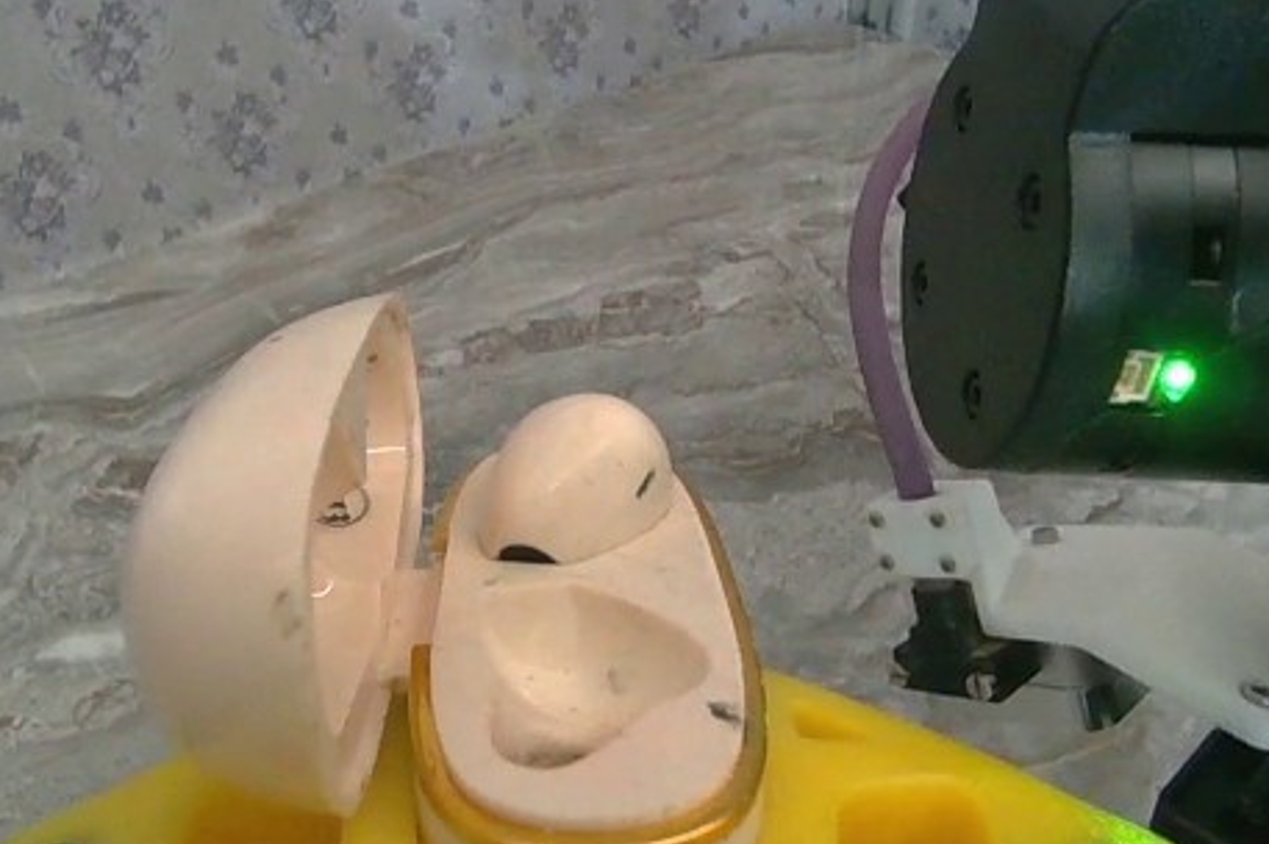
Input: width of the earbud at pixel (x=584, y=470), in mm? Use a full sentence.
Output: A grasp on the earbud at pixel (x=584, y=470) requires a jaw opening of about 15 mm.
Input: Give the depth of the smooth cream charging case at pixel (x=570, y=656) relative to the camera. In mm, please. Use a full sentence.
Output: The range from the camera to the smooth cream charging case at pixel (x=570, y=656) is 73 mm.
Input: What's the camera's distance to the earbud at pixel (x=584, y=470), in mm? Use a full sentence.
Output: From the lens, the earbud at pixel (x=584, y=470) is about 84 mm away.
